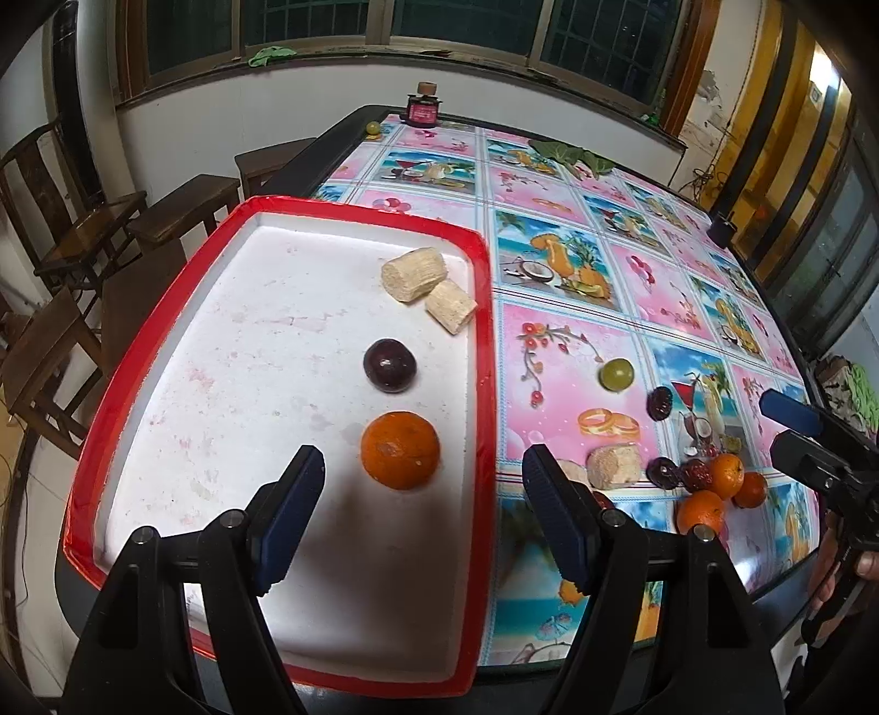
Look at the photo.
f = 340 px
Would a student be correct in claiming the camera is closer to the orange at (398, 445) than to the green fruit at (618, 373)?
yes
If a robot cleared objects in order of distance from the camera, nearest first, would the green fruit at (618, 373) be cleared before the orange at (398, 445)?
no
Suppose a light puff of air blows the orange at (398, 445) slightly toward the camera's left. Do the orange at (398, 445) and the green fruit at (618, 373) end up closer together or further apart?
further apart
Would moving the green fruit at (618, 373) leftward in the camera view bring it horizontally closer to the orange at (398, 445)?
yes
